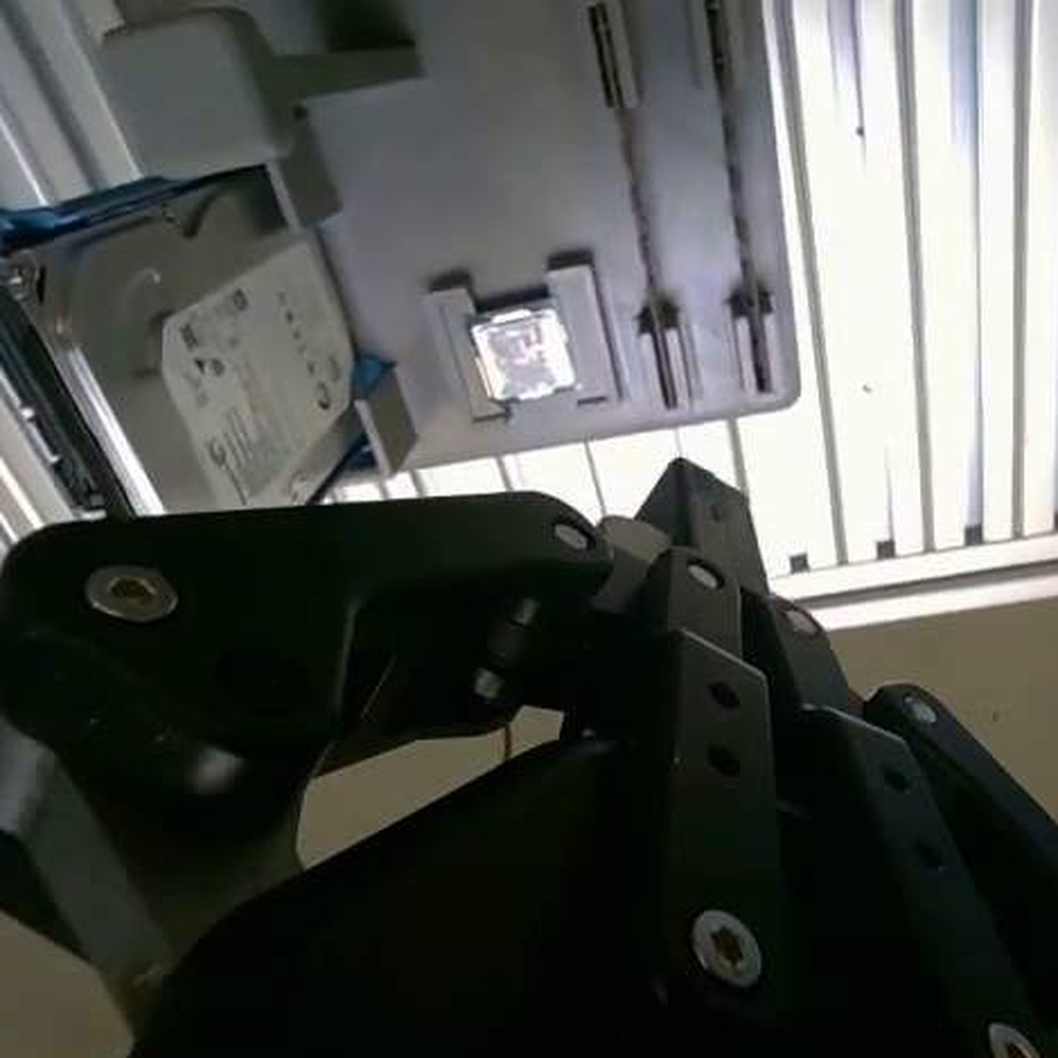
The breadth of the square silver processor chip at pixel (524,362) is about 3.5cm.
